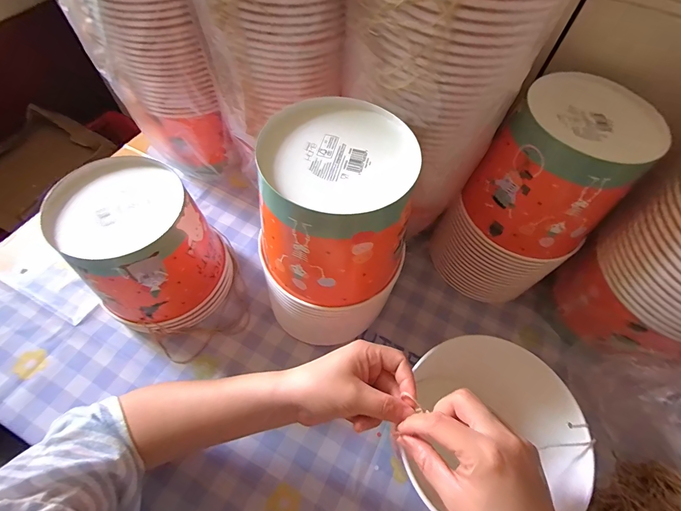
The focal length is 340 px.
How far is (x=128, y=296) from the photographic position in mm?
361

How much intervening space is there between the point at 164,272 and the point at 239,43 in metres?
0.239

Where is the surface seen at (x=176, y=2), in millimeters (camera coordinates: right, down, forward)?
(-170, -263, 353)

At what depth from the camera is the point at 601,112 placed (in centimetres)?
33.4

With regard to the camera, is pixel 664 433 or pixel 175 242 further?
pixel 664 433

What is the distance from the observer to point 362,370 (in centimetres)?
28.4

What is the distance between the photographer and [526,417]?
32.3cm

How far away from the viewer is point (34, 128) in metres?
0.802

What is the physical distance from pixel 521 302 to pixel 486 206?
0.646ft

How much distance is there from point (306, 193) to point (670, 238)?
1.086 ft

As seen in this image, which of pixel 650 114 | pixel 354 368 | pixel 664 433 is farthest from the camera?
pixel 664 433

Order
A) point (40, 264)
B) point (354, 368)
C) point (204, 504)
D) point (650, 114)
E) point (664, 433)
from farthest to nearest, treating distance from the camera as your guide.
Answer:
point (40, 264) → point (664, 433) → point (204, 504) → point (650, 114) → point (354, 368)

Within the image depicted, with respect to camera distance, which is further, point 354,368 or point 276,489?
point 276,489

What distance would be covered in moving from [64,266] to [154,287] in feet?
0.724

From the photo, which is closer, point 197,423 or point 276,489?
point 197,423

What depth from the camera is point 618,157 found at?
29.6cm

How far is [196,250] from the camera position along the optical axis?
0.383 metres

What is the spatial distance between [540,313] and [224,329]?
0.439 metres

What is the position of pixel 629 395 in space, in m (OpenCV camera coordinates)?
(0.323, 0.157, 0.380)

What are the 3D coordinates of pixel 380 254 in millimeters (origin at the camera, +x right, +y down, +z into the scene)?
(35, -1, 296)

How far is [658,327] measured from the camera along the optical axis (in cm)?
33.7

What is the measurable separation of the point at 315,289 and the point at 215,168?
0.367 metres

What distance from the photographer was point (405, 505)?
371mm
